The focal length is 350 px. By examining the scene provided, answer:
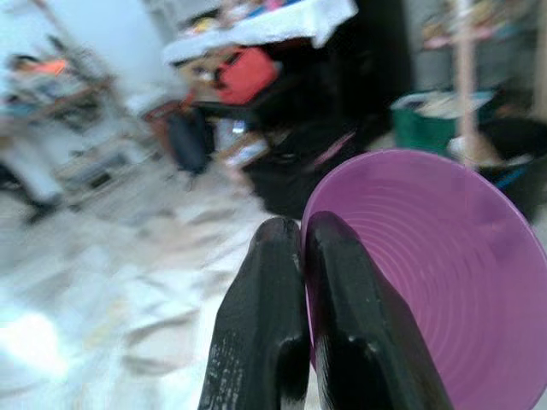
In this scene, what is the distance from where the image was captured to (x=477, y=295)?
114 mm

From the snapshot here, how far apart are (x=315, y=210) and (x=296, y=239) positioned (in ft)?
0.095

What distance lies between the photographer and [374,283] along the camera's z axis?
6.5 cm

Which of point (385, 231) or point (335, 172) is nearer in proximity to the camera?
point (335, 172)

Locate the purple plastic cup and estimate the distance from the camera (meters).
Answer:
(427, 281), 0.130 meters

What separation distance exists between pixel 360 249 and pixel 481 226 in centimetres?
6.6

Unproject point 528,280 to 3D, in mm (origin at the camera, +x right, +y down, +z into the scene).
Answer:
(75, 23, 101)

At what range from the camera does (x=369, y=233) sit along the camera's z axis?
0.137m

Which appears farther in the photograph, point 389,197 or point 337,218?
point 389,197

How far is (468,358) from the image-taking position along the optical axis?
105 millimetres

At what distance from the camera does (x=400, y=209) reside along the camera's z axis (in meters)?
0.128

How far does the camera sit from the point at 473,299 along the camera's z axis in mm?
114

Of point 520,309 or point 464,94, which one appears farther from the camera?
point 464,94

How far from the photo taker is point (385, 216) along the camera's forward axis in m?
0.131

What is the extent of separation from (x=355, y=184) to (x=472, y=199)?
0.126 feet

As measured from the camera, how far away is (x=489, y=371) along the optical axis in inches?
3.84

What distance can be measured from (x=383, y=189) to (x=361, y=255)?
2.36 inches

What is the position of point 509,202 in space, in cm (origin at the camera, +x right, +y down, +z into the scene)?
(7.3, 0.0, 10.7)
